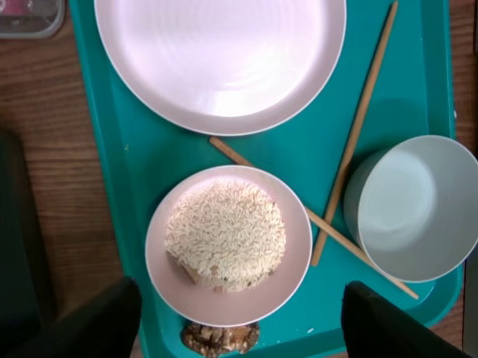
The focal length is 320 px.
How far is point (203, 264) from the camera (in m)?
0.259
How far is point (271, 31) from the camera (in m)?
0.259
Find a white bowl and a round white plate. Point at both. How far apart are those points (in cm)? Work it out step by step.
White bowl: at (415, 197), depth ≈ 30.1 cm
Round white plate: at (225, 63), depth ≈ 25.6 cm
Offset across the image ≈ 20.6 cm
Depth offset = 30.1 - 25.6 = 4.5 cm
Distance = √(offset across the image² + depth offset²) = √(20.6² + 4.5²) = 21.1 cm
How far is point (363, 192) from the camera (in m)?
0.241
